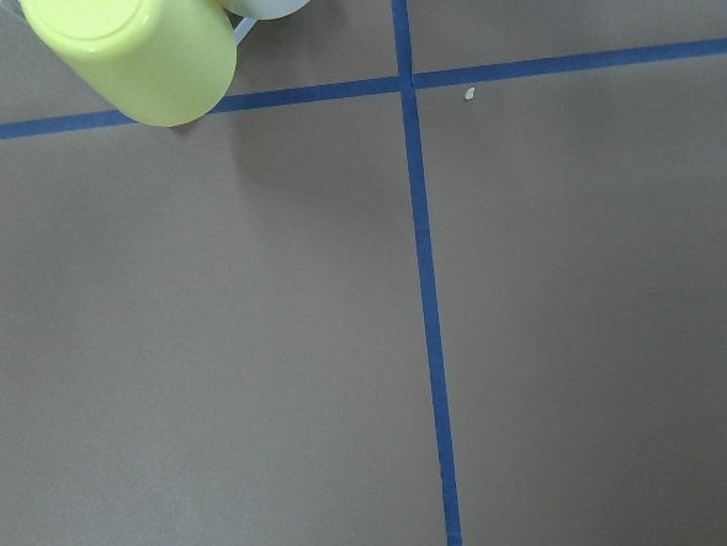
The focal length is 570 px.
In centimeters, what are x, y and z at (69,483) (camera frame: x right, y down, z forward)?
(-20.2, 14.5, 39.4)

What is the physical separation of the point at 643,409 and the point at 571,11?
0.859 ft

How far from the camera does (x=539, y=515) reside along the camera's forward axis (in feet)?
1.248

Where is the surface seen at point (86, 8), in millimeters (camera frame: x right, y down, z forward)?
(-104, -100, 219)

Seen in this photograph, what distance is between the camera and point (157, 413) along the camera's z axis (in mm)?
389

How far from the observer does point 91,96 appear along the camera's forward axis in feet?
1.250

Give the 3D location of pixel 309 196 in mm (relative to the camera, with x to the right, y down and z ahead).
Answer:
(-35, -50, 377)

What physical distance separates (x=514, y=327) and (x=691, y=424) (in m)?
0.134

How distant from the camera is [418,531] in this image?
384mm

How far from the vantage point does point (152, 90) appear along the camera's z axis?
258 millimetres

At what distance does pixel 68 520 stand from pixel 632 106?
1.537 feet

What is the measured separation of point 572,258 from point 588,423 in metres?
0.110

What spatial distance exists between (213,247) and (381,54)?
0.544ft

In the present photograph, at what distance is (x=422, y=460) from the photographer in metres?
0.382

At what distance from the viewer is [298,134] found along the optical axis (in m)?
0.376

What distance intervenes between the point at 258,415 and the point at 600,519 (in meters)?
0.241

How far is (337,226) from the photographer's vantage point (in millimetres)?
377

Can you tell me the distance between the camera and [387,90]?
0.372 metres
